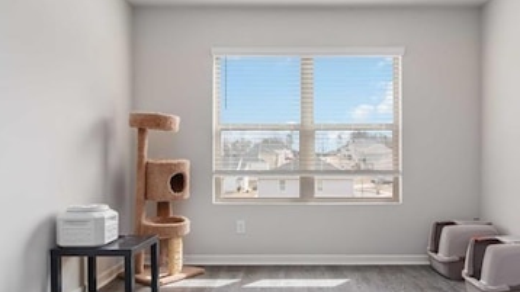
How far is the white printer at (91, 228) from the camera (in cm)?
274.8
